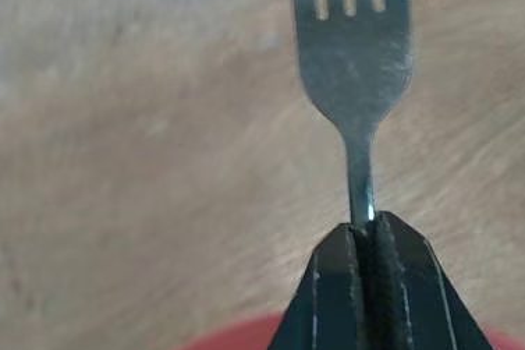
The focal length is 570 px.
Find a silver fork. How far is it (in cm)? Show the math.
Position in the image: (354, 55)
Endpoints: (295, 32), (408, 23)
Span in the image = √((408 - 295)² + (32 - 23)²) = 113 px
True span ≈ 2.3 cm
Distance from the camera = focal length × true span / span in the image = 570 × 2.3 / 113 = 11.6 cm
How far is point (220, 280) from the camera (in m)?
0.205
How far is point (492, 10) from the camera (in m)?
0.256
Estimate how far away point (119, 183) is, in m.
0.229
